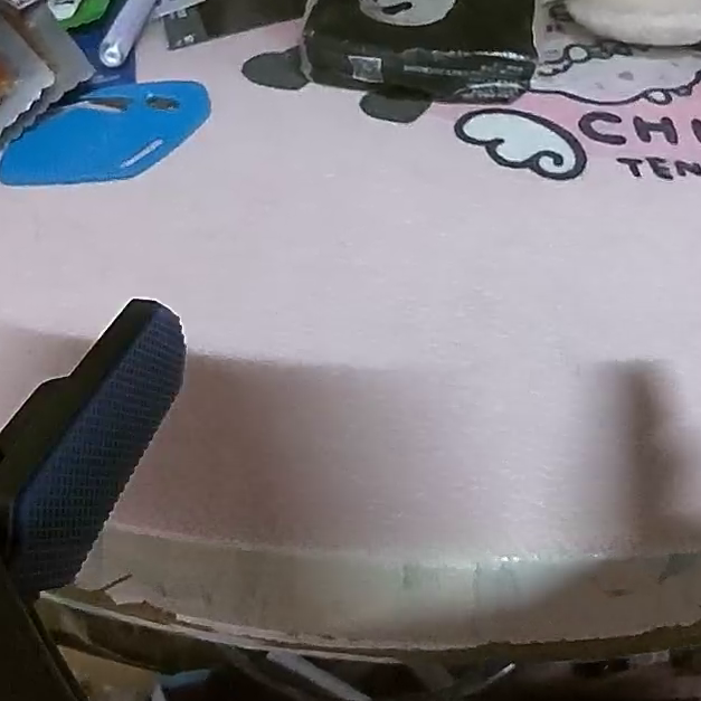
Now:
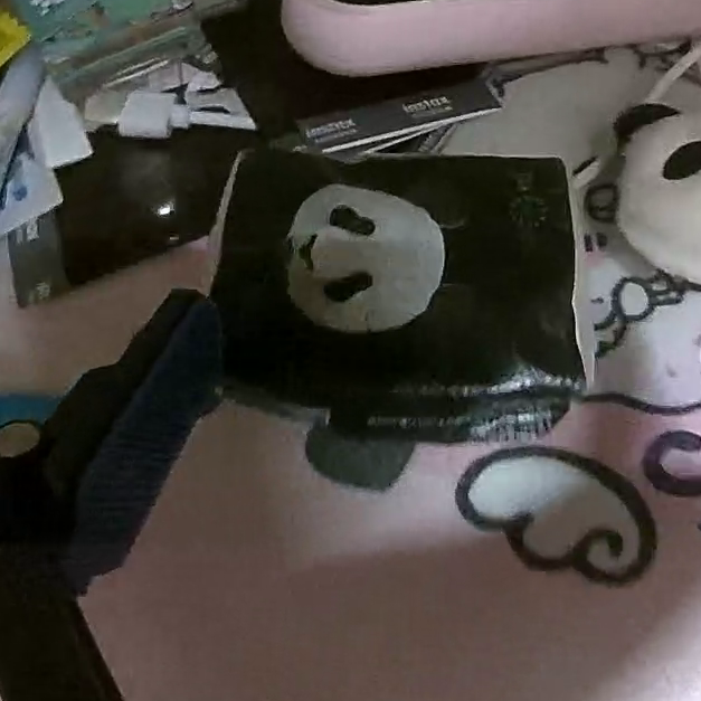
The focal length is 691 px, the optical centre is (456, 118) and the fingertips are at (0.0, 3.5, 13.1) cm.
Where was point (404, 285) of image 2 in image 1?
[430, 7]
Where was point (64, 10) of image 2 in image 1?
out of view
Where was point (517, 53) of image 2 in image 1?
out of view
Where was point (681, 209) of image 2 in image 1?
out of view
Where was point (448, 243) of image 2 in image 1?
out of view
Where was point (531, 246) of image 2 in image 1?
[508, 0]
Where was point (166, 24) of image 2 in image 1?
out of view
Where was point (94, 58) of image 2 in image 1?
out of view
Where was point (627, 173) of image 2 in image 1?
out of view
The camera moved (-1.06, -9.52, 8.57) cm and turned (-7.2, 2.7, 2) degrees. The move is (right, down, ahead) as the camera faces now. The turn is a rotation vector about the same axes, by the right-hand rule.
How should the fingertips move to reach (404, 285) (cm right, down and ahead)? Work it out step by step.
In image 1: (430, 7)
Lens distortion: small
With the camera's turn undone = (430, 7) rotated by (7.2, -2.7, -2) degrees = (391, -83)
Parallax in y = -83 - 285 = -368 px
Pixels from centre = -83 - 118 = -201 px
Depth = (focal length * move down - pixels from centre * move ahead) / parallax = (691 * (-9.52) - (-201) * 8.57) / (-368) = (-6578.32 - (-1722.57)) / (-368) = -4855.75 / (-368) = 13.2 cm
Right of the camera = (x - centre x) * depth / focal length = (404 - 456) * 13.2 / 691 = -1.0 cm
Down from the camera = (y - centre y) * depth / focal length = (285 - 118) * 13.2 / 691 = 3.2 cm
From the fingertips = (right, down, depth) - fingertips = (-1.0, 3.2, 13.2) - (0.0, 3.5, 13.1) = (-1.0, -0.3, 0.1) cm
Would the fingertips close on that exact spot? yes
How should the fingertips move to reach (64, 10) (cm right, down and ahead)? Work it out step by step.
In image 1: out of view, so can't triangulate
Depth by eye ≈ 16.3 cm
Right of the camera ≈ -10.6 cm
Down from the camera ≈ -2.9 cm
From the fingertips = (right, down, depth) - fingertips = (-10.6, -2.9, 16.3) - (0.0, 3.5, 13.1) = (-10.6, -6.4, 3.2) cm
Would the fingertips close on that exact spot? no
